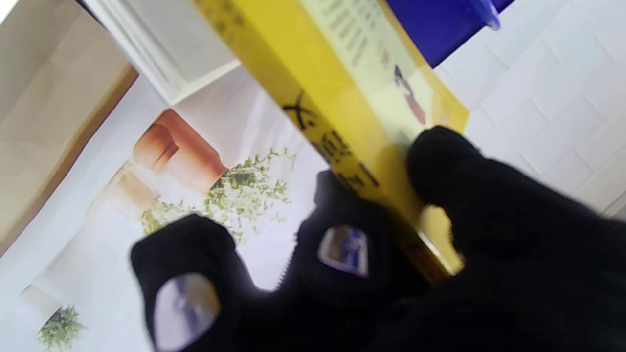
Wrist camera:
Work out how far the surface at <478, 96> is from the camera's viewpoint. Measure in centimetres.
about 36.7 centimetres
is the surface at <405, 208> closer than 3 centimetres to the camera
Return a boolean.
false
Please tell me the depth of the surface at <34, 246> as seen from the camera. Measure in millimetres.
about 426 millimetres
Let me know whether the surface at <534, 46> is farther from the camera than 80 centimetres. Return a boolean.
false
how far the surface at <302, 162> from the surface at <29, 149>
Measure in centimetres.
about 41.4 centimetres
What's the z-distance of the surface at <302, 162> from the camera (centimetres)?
about 41.8 centimetres
